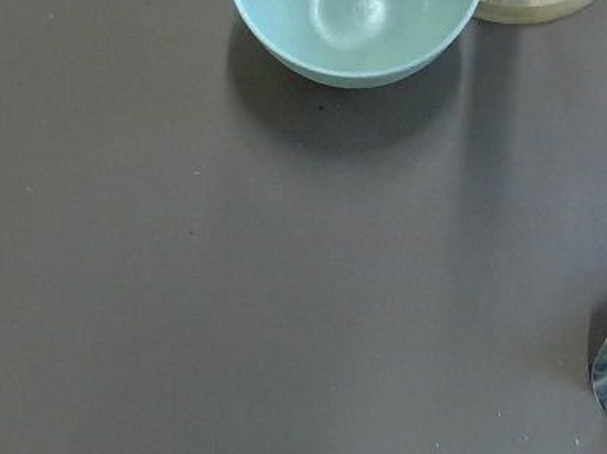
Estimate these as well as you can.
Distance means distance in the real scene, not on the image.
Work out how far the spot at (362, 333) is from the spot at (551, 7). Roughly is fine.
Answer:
9 inches
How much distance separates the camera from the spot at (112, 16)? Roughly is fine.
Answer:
18 inches
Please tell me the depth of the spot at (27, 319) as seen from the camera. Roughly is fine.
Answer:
16 inches
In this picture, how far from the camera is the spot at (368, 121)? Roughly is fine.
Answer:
17 inches
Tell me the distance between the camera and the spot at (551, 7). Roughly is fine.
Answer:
17 inches
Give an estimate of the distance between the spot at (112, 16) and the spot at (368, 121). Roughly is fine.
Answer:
7 inches
